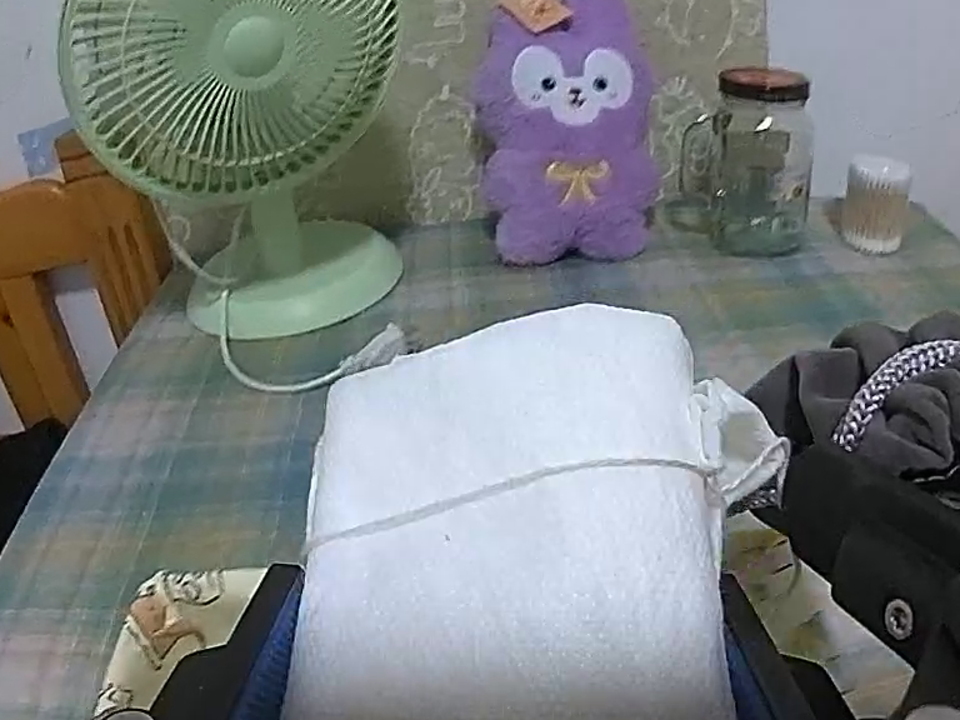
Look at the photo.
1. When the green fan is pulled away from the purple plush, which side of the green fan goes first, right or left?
Left
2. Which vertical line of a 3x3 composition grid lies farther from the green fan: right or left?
Right
